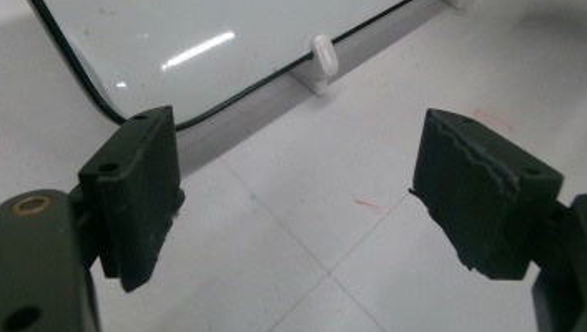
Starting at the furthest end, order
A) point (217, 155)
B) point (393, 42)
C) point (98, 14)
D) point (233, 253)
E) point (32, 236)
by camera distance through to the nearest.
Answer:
point (393, 42)
point (217, 155)
point (233, 253)
point (98, 14)
point (32, 236)

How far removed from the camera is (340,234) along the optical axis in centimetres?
17.1

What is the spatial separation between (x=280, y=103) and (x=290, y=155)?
3.7 centimetres

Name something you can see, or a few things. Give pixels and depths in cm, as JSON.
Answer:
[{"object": "board", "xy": [198, 24], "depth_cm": 15.4}, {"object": "small white clip", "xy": [323, 53], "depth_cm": 19.7}]

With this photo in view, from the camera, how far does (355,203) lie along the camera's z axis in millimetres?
183

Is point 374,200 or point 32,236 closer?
point 32,236

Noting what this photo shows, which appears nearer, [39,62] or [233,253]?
[233,253]

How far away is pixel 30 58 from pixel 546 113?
0.33m

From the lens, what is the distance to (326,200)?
18.1 centimetres

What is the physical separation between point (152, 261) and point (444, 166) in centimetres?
7.8

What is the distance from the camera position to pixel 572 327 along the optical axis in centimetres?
6.5

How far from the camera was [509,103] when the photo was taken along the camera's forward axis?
0.811ft

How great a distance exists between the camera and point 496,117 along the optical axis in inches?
9.36

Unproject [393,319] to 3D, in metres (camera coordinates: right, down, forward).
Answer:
(0.042, 0.065, 0.154)

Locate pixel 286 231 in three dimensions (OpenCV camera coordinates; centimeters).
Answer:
(-0.3, 3.0, 16.8)

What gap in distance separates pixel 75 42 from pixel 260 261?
0.11 metres

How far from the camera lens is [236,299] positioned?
0.15 metres

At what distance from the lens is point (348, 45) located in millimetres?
253
